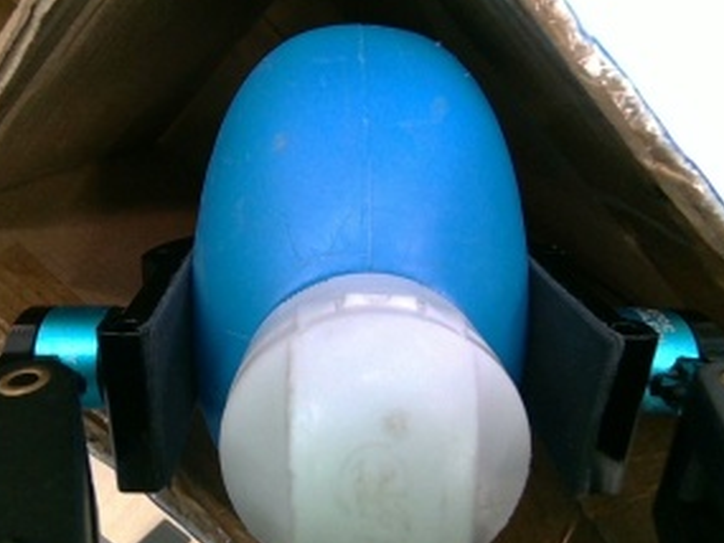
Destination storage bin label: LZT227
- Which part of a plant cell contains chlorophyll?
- Chlorophyll is contained in the chloroplasts.
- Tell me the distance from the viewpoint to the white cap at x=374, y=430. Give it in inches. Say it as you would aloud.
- Two inches.
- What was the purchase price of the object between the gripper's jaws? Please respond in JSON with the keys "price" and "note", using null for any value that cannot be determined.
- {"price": null, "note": "The purchase price cannot be determined from the photo."}
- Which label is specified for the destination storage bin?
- LZT227
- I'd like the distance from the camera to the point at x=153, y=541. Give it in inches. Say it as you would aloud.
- Thirteen inches.
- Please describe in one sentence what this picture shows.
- The picture shows a blue plastic container with a white lid between the dark jaws of a gripper, inside what appears to be a cardboard box.
